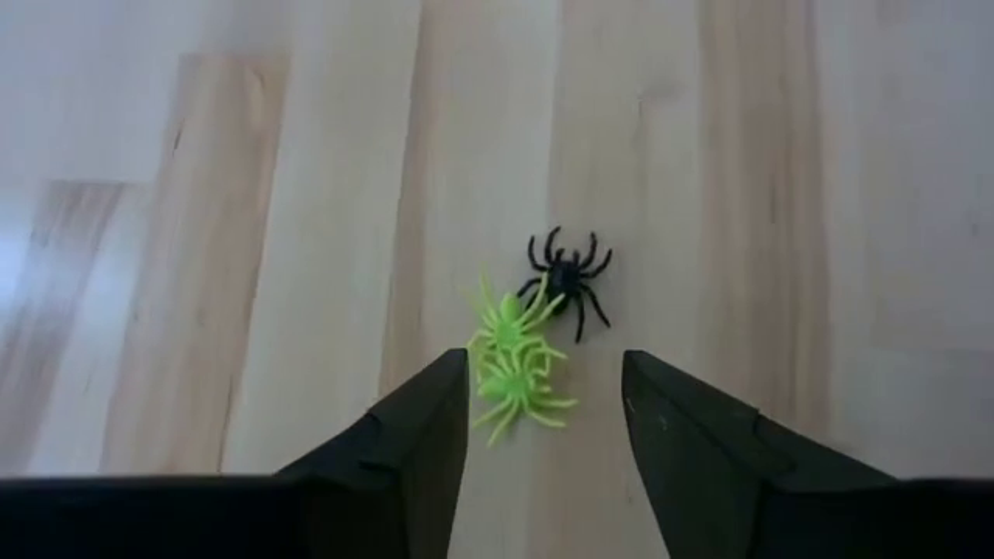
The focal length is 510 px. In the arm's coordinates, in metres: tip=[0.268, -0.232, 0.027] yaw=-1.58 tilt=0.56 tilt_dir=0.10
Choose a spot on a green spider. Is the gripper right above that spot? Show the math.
Green spider: pixel (516, 385)
Where the gripper would land: (546, 375)
Gap right in the image ≈ -0.008 m
Gap up in the image ≈ -0.002 m
Image right, in the arm's axes = (cos(yaw), sin(yaw)) = (cos(-1.58), sin(-1.58)) = (-0.009, -1.000)
Image up, in the arm's axes = (-sin(yaw), cos(yaw)) = (1.000, -0.009)
Move = gap right × image right + gap up × image up = -0.008 × (-0.009, -1.000) + (-0.002) × (1.000, -0.009) = (-0.002, 0.008) m
Goal = tip + move = (0.268, -0.232) + (-0.002, 0.008) = (0.266, -0.224) m
Distance to move = √((-0.002)² + 0.008²) = 0.008 m
Lined up (within 0.02 m)? 0.008 < 0.02, so yes
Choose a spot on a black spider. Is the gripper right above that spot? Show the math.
Black spider: pixel (567, 270)
Where the gripper would land: (546, 375)
Gap right in the image ≈ 0.007 m
Gap up in the image ≈ 0.029 m
Image right, in the arm's axes = (cos(yaw), sin(yaw)) = (cos(-1.58), sin(-1.58)) = (-0.009, -1.000)
Image up, in the arm's axes = (-sin(yaw), cos(yaw)) = (1.000, -0.009)
Move = gap right × image right + gap up × image up = 0.007 × (-0.009, -1.000) + 0.029 × (1.000, -0.009) = (0.029, -0.007) m
Goal = tip + move = (0.268, -0.232) + (0.029, -0.007) = (0.297, -0.239) m
Distance to move = √(0.029² + (-0.007)²) = 0.030 m
Lined up (within 0.02 m)? 0.030 ≥ 0.02, so no
